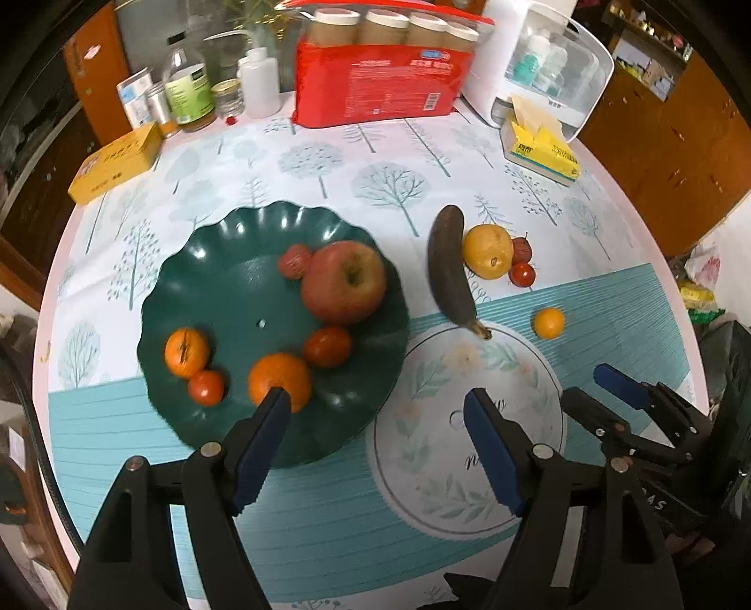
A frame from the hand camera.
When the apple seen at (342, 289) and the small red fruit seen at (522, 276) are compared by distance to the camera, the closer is the apple.
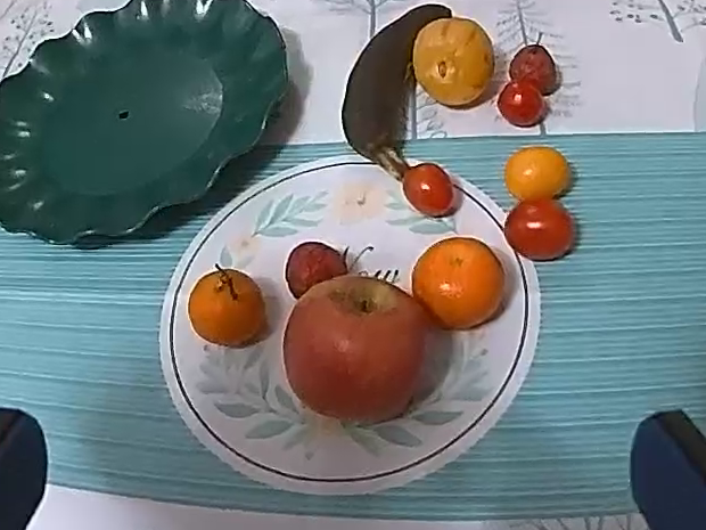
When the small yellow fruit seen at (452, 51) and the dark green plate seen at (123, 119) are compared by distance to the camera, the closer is the small yellow fruit.
